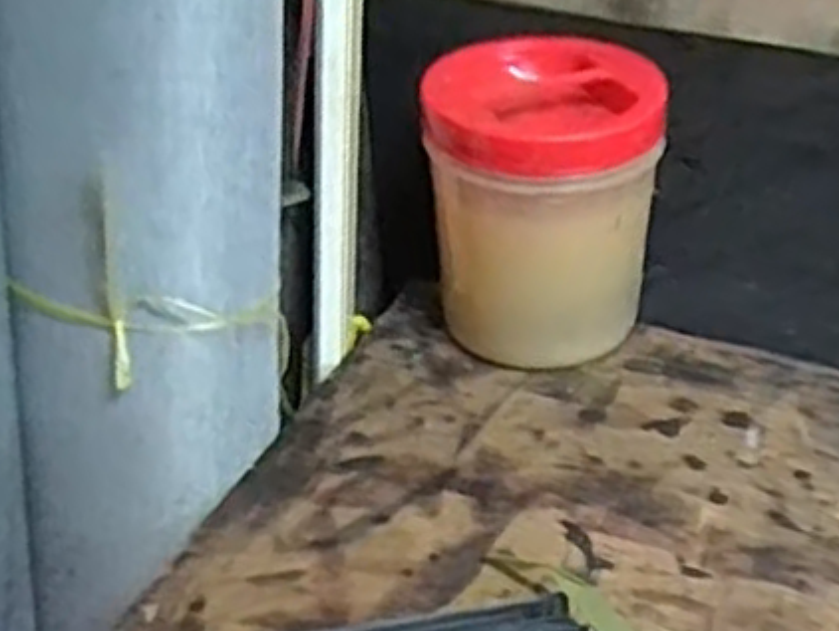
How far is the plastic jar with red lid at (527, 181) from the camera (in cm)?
66.3
